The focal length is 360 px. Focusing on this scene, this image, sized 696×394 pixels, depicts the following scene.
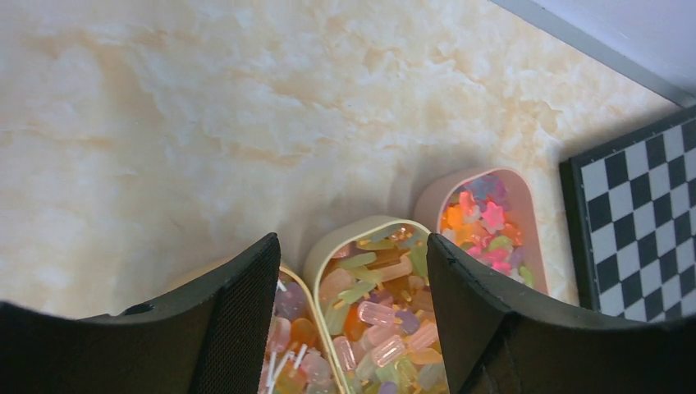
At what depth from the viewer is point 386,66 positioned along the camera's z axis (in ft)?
0.936

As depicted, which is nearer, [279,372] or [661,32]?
[279,372]

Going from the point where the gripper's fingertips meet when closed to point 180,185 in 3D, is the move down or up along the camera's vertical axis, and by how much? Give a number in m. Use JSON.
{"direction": "up", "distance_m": 0.027}

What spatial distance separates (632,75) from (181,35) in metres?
0.474

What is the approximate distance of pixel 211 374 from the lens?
78mm

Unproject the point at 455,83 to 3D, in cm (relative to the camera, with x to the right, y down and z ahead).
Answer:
(9.0, -10.1, 31.2)

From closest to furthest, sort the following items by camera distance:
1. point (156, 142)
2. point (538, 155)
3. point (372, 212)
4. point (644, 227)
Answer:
point (156, 142), point (372, 212), point (538, 155), point (644, 227)

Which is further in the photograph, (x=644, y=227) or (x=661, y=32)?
(x=644, y=227)

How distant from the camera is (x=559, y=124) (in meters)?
0.365

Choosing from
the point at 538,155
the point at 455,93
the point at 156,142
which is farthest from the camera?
the point at 538,155

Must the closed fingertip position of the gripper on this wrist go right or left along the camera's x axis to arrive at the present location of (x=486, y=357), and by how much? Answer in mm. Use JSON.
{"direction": "right", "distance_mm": 32}

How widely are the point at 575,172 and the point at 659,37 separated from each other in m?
0.185

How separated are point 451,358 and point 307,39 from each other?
0.760 feet

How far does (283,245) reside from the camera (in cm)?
26.5

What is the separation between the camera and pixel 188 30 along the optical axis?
0.754ft

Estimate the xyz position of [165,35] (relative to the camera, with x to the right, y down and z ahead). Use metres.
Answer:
(-0.121, -0.103, 0.225)

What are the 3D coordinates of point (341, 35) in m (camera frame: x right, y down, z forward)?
(-0.010, -0.123, 0.269)

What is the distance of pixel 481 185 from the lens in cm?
29.8

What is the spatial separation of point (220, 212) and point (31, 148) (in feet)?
0.363

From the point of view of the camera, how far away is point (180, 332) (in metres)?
0.064

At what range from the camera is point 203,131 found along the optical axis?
0.238 metres

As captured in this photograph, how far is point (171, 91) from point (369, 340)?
0.224m

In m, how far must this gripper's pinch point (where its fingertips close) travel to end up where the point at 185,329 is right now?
0.090

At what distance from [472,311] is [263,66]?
0.220 metres

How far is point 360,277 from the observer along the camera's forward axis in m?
0.261

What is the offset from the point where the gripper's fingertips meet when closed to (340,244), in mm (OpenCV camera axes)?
(-9, 12, 86)

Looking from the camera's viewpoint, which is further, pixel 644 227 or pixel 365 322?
pixel 644 227
